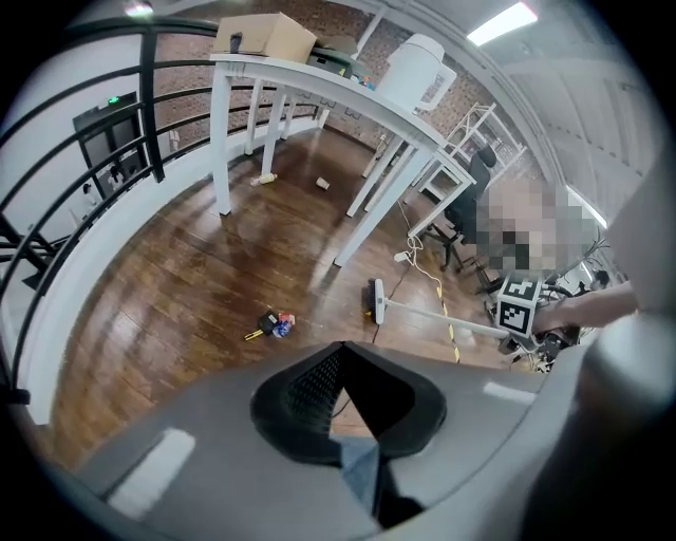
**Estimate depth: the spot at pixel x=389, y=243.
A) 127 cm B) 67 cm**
A

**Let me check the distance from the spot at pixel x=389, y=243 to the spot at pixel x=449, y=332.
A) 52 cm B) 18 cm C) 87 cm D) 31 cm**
C

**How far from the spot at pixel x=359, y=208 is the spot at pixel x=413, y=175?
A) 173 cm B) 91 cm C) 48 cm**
B

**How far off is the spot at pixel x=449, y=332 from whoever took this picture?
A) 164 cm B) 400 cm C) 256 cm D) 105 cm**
D

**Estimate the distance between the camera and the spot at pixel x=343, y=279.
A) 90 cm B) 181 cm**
A

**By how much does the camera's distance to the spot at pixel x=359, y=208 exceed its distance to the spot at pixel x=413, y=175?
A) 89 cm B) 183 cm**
A

